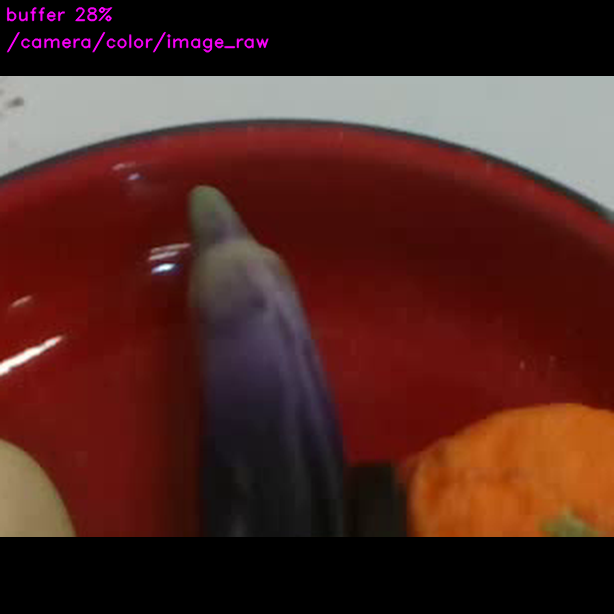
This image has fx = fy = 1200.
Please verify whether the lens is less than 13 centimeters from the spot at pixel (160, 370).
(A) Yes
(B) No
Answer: (B) No
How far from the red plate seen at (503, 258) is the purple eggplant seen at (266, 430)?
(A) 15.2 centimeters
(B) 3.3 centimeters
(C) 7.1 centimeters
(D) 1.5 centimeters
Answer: (C) 7.1 centimeters
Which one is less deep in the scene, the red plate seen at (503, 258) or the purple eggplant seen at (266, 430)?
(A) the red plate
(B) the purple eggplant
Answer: (B) the purple eggplant
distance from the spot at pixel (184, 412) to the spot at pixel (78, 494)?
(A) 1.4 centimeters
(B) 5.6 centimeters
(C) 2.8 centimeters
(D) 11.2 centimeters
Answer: (C) 2.8 centimeters
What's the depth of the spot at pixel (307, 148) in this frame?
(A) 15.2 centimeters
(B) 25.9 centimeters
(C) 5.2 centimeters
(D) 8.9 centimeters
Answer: (B) 25.9 centimeters
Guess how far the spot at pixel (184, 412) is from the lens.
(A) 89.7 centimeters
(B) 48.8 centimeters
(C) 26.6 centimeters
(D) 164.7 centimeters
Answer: (C) 26.6 centimeters
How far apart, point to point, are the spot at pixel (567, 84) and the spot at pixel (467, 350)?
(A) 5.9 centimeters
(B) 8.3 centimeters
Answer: (B) 8.3 centimeters
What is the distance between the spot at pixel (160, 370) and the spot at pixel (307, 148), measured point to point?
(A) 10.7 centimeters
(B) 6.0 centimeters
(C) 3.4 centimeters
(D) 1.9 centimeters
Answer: (B) 6.0 centimeters
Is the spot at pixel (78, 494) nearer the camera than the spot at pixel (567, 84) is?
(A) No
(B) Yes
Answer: (B) Yes
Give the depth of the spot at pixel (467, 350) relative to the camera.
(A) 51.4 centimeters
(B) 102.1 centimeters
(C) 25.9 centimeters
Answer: (C) 25.9 centimeters
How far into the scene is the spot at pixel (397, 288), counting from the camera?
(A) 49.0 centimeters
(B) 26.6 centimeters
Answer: (B) 26.6 centimeters
